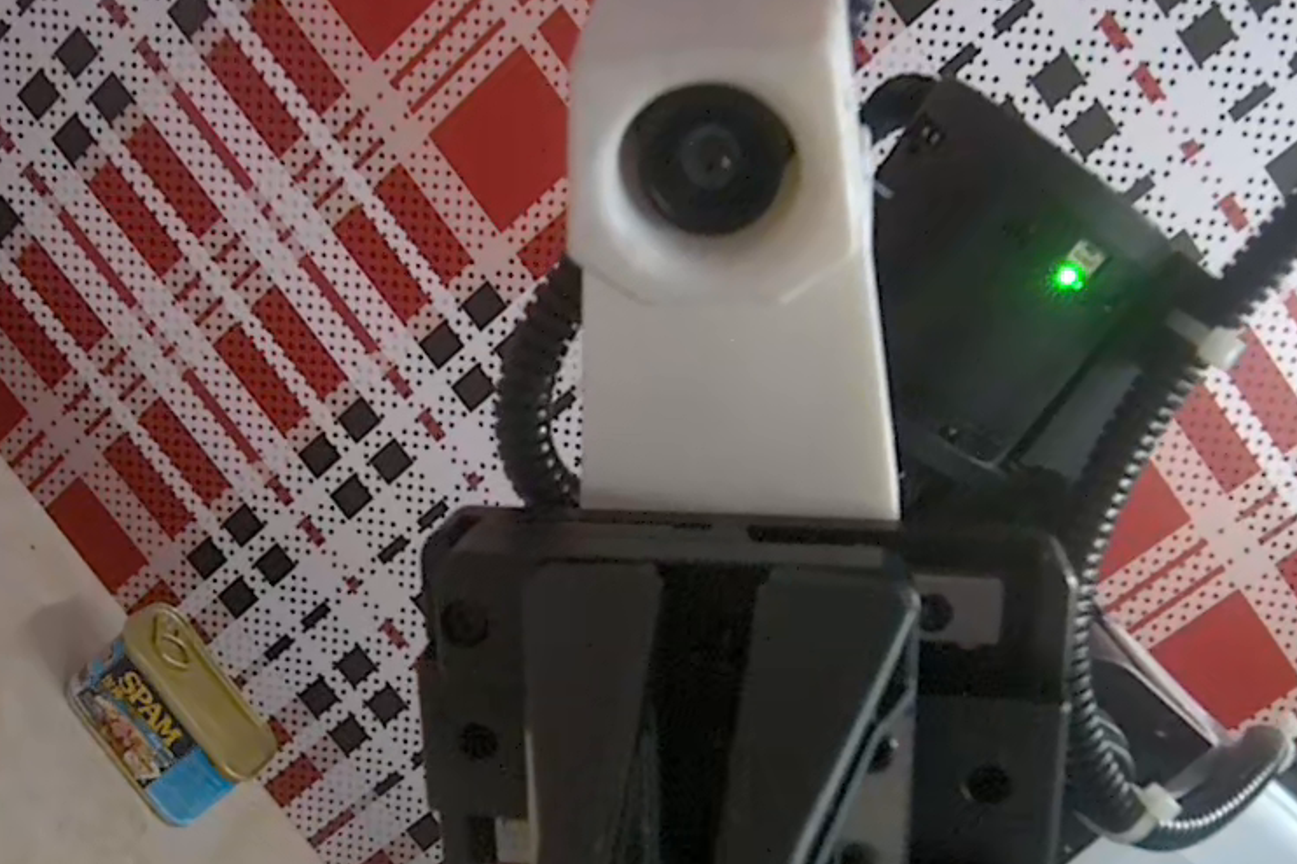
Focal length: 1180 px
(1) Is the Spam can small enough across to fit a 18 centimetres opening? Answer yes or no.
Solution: Yes
